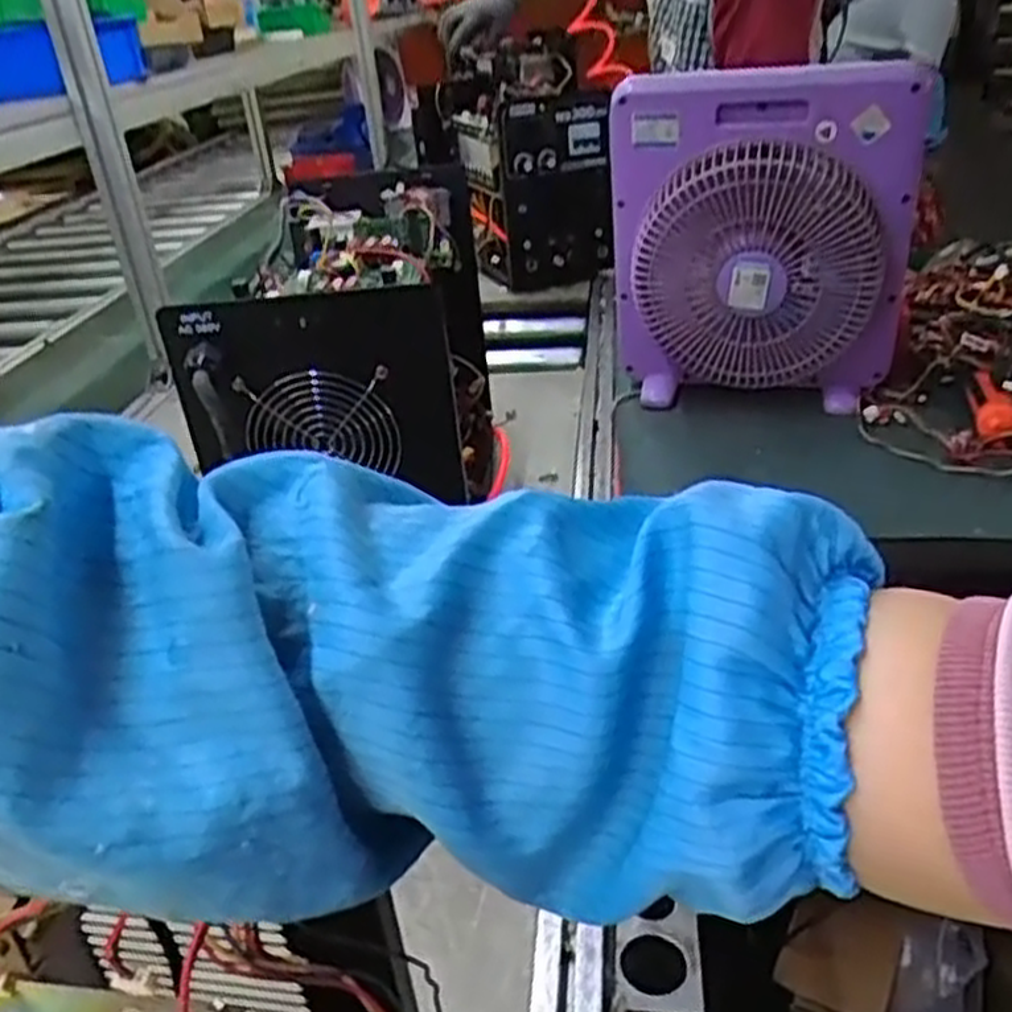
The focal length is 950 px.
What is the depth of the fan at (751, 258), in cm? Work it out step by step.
Edge pixels: (829, 64), (829, 414)
Physical size: about 36.7 cm
Size in the image = 414 - 64 = 350 px
Depth = focal length * physical size / size in the image = 950 * 36.7 / 350 = 99.6 cm
